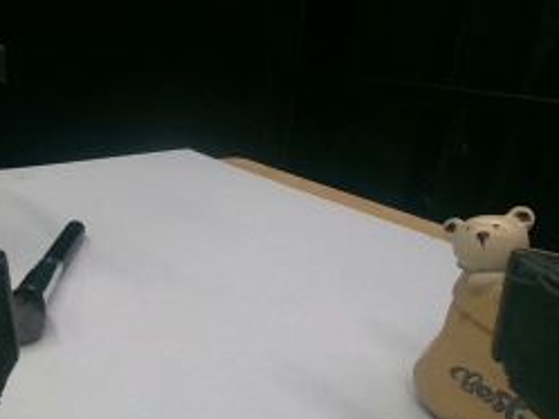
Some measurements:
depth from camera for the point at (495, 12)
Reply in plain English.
Along the camera's viewing axis, the point at (495, 12) is 1.776 m out.
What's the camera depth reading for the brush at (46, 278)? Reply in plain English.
The brush at (46, 278) lies at roughly 0.295 m from the camera.
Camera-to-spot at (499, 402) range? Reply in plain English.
In camera coordinates, the spot at (499, 402) has a depth of 0.215 m.
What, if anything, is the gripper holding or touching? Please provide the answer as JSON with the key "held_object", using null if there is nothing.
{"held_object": null}
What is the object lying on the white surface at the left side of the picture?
A makeup brush
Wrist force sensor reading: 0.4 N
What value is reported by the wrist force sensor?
0.4 N
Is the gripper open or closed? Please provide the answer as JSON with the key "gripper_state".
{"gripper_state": "open"}
